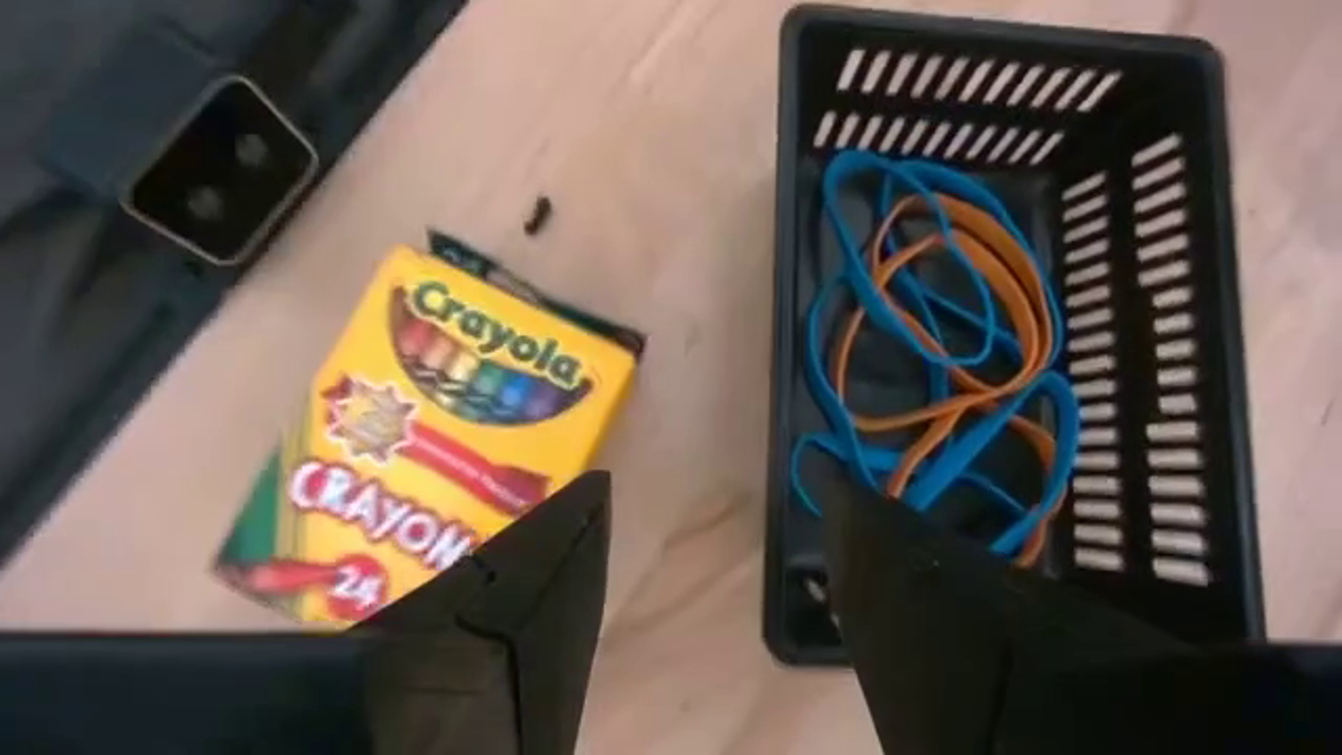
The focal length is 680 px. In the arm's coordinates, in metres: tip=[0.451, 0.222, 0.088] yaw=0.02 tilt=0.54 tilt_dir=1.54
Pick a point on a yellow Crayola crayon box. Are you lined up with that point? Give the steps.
Yellow Crayola crayon box: pixel (428, 454)
Going straight down, the gripper lands at: (690, 500)
Gap right in the image ≈ -0.069 m
Gap up in the image ≈ 0.010 m
Image right, in the arm's axes = (cos(yaw), sin(yaw)) = (cos(0.02), sin(0.02)) = (1.000, 0.020)
Image up, in the arm's axes = (-sin(yaw), cos(yaw)) = (-0.020, 1.000)
Move = gap right × image right + gap up × image up = -0.069 × (1.000, 0.020) + 0.010 × (-0.020, 1.000) = (-0.069, 0.009) m
Goal = tip + move = (0.451, 0.222) + (-0.069, 0.009) = (0.382, 0.231) m
Distance to move = √((-0.069)² + 0.009²) = 0.070 m
Lined up (within 0.02 m)? 0.070 ≥ 0.02, so no
